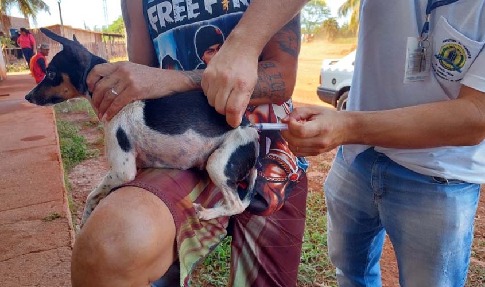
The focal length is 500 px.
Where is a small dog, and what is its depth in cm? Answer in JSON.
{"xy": [158, 133], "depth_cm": 103.8}
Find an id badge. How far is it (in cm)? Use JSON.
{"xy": [418, 59], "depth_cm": 97.2}
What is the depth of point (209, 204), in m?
0.999
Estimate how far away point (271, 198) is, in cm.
104.8
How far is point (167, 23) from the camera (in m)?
1.062
